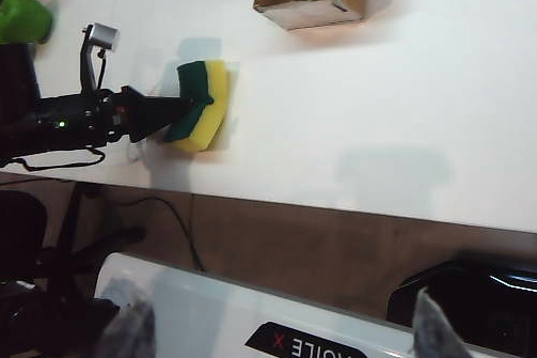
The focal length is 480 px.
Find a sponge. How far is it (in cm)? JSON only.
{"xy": [203, 79], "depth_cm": 55.3}
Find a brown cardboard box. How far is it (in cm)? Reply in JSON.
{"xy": [333, 4], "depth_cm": 42.8}
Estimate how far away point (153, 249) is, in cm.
180.5
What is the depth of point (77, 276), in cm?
183.5
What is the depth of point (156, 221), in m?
1.83
